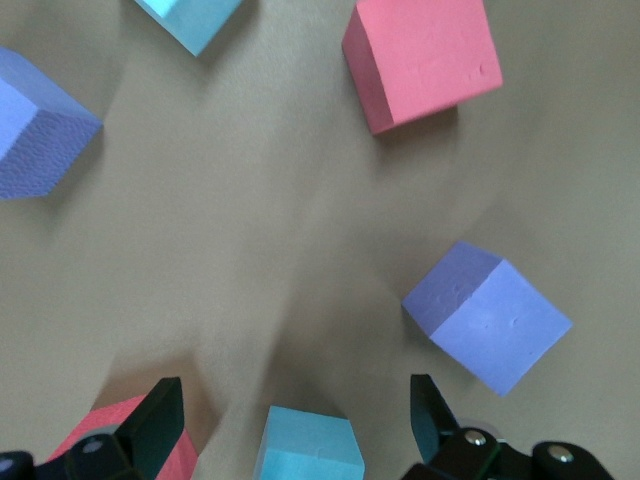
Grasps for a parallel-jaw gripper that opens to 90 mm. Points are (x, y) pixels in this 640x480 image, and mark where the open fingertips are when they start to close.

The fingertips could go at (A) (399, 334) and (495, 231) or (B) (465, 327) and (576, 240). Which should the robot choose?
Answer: A

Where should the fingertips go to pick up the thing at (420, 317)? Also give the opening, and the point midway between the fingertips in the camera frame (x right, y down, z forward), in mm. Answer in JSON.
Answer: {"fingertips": [[434, 360], [534, 271]], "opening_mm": 85, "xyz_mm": [103, 48, 247]}

